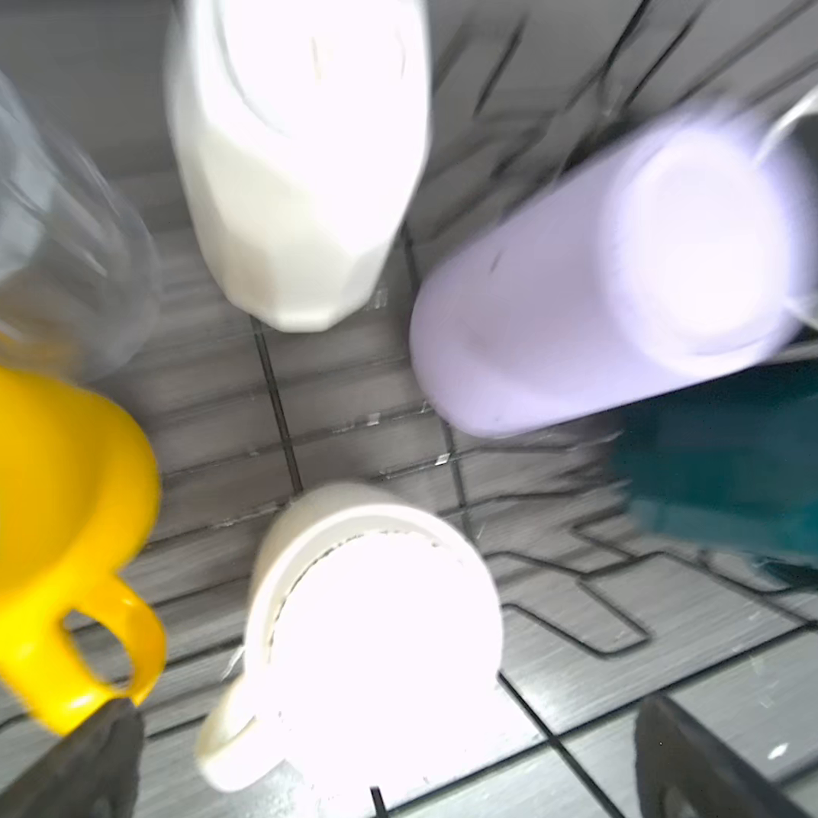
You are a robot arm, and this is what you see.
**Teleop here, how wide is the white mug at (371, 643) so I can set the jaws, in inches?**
3.0in.

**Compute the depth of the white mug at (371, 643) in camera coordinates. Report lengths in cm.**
15.1cm.

